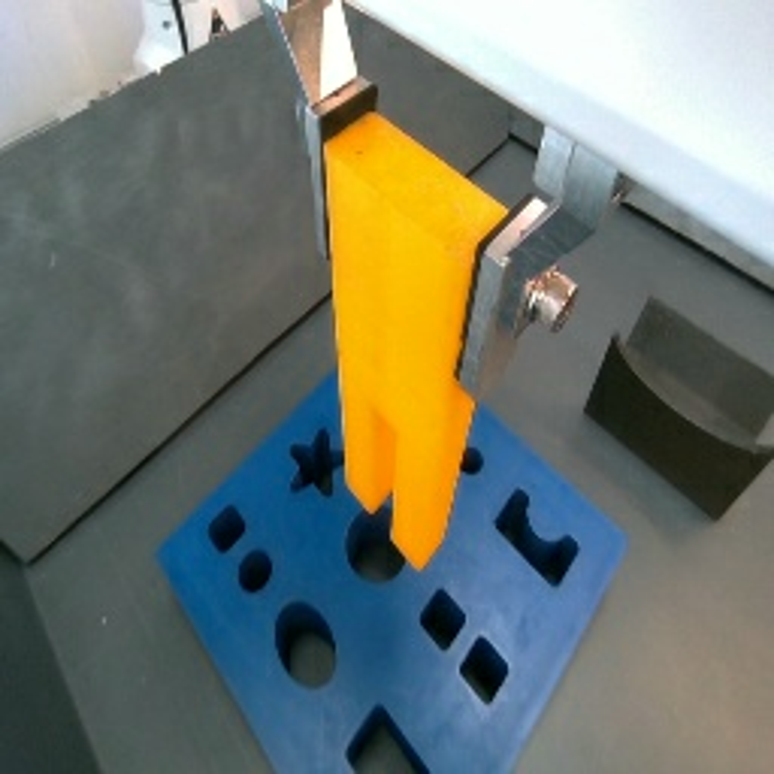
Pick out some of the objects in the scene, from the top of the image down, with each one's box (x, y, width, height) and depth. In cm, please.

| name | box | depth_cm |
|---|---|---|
| black curved block | [587, 299, 187, 218] | 41.9 |
| blue shape sorting board | [160, 378, 466, 396] | 33.2 |

